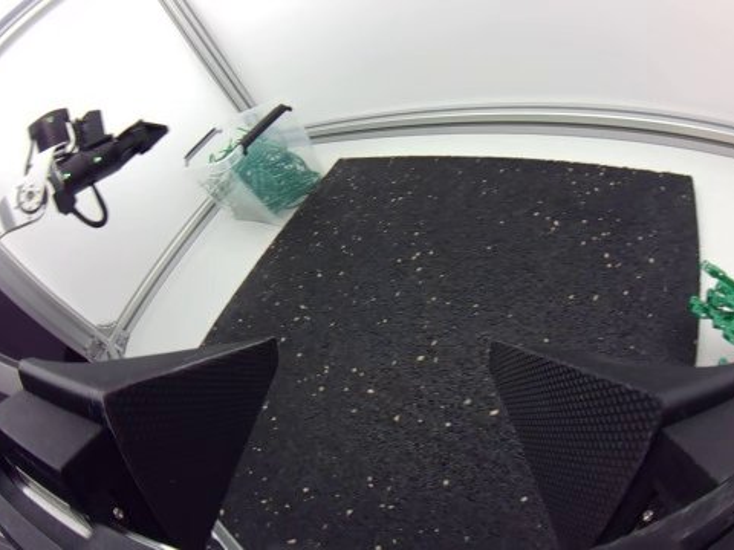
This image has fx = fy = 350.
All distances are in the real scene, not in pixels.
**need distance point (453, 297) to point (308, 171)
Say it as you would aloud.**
Thirty-nine centimetres.

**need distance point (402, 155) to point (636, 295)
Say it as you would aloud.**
Forty-five centimetres.

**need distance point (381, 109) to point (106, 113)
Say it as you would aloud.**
Sixty-five centimetres.

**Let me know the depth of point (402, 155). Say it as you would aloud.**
Fifty-eight centimetres.

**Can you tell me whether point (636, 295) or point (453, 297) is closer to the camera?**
Point (636, 295).

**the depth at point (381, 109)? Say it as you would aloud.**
Sixty-six centimetres.

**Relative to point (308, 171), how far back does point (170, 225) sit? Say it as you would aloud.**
Seventeen centimetres.

